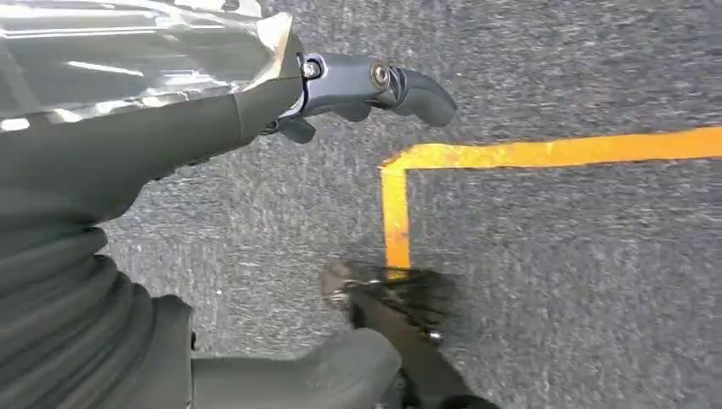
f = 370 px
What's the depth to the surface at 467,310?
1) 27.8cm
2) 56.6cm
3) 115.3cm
1
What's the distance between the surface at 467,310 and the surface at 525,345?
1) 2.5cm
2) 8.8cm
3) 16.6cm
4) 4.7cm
4
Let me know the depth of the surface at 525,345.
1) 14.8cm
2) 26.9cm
2
